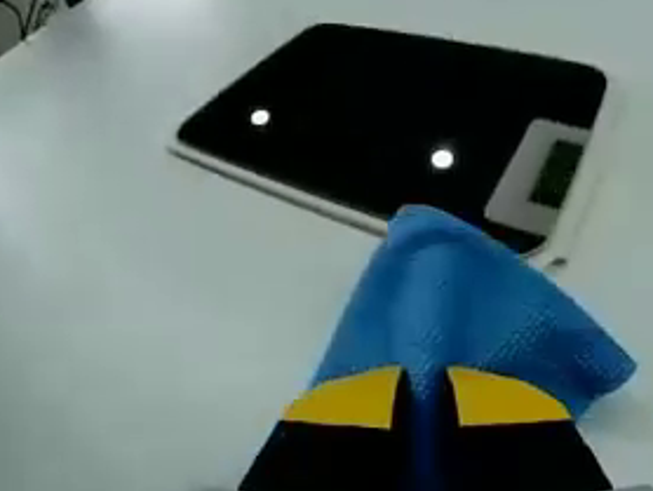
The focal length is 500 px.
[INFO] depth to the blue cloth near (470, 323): 5in
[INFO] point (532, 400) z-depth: 4in
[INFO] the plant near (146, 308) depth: Can't see any plant
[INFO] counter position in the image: (88, 254)
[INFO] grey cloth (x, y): Not found
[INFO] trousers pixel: Not in this picture
